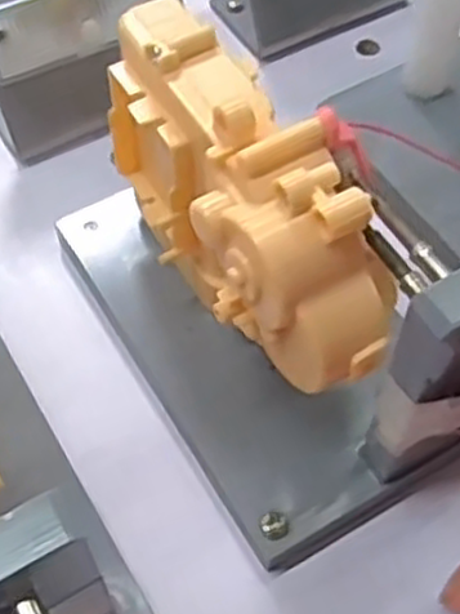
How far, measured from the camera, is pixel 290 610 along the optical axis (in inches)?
8.52

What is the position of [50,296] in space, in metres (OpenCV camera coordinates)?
(-0.053, -0.003, 0.265)

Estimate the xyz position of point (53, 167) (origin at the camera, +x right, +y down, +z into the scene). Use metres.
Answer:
(-0.058, -0.046, 0.291)

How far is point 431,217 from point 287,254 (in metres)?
0.103

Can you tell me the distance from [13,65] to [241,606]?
16.8 centimetres

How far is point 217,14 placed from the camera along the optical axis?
334mm

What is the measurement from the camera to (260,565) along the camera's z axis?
0.222 meters

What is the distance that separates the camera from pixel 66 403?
24.6cm

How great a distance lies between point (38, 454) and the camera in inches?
9.25

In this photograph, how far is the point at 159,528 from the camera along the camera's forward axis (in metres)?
0.228

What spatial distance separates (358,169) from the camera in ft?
0.646

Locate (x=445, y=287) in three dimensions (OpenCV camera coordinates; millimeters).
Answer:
(42, -4, 175)

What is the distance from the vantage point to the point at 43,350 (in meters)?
0.255

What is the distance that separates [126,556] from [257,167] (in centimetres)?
10.3

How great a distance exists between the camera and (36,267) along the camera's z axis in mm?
270
